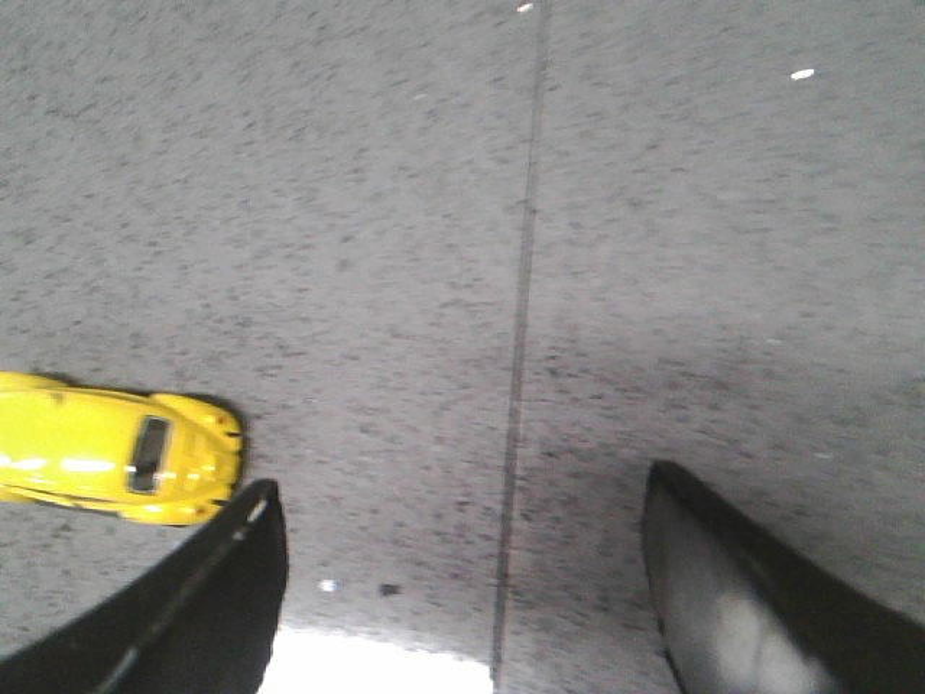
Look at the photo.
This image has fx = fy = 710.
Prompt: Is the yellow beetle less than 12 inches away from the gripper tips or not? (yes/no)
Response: Yes.

